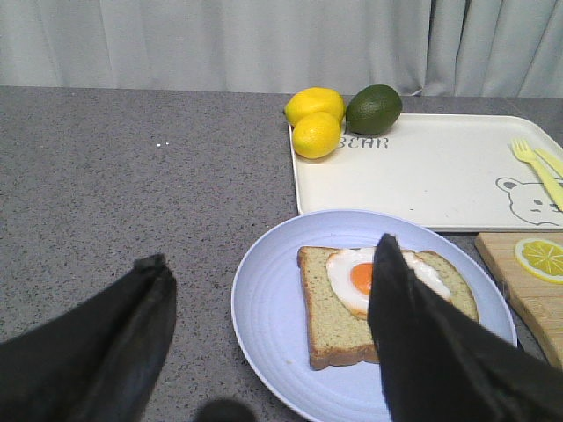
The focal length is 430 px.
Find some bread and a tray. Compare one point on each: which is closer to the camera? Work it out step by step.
Bread: at (340, 342), depth ≈ 32.6 cm
Tray: at (442, 171), depth ≈ 56.1 cm
Compare the depths: 32.6 < 56.1
Closer: bread
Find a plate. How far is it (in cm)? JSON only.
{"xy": [266, 296], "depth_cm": 37.6}
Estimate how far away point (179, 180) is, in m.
0.523
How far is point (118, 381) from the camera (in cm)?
8.0
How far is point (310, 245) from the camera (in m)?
0.427
